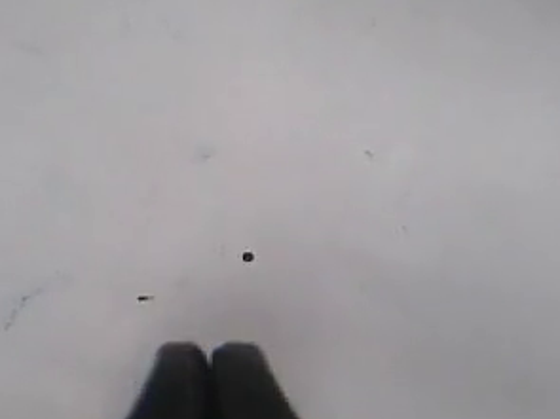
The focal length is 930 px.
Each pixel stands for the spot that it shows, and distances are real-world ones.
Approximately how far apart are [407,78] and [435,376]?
148 millimetres

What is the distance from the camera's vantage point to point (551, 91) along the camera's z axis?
0.42 metres

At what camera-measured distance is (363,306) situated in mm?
341

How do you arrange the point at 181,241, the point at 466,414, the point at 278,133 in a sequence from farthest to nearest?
1. the point at 278,133
2. the point at 181,241
3. the point at 466,414

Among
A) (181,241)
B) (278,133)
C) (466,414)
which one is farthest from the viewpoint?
(278,133)

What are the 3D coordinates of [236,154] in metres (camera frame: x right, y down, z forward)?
(-0.018, -0.023, 0.382)

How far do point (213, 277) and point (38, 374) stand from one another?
0.235 ft

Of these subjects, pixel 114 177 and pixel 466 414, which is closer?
pixel 466 414

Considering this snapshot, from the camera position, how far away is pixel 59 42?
416 mm

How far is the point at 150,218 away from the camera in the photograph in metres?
0.36

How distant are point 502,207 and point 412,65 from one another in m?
0.09

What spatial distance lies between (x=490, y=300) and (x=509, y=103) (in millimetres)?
106

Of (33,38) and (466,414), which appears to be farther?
(33,38)

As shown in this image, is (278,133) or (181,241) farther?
(278,133)

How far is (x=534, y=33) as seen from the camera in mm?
446

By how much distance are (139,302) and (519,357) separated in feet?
0.43

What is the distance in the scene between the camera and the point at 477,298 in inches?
13.68

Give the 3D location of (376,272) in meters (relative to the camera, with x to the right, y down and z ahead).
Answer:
(0.035, 0.023, 0.351)

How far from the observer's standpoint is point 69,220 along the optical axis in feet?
1.16

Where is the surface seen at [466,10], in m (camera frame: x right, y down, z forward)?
(0.088, -0.096, 0.453)

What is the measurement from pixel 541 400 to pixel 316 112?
14.8cm

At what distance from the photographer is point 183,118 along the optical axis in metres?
0.39

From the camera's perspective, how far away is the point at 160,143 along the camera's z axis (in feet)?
1.25
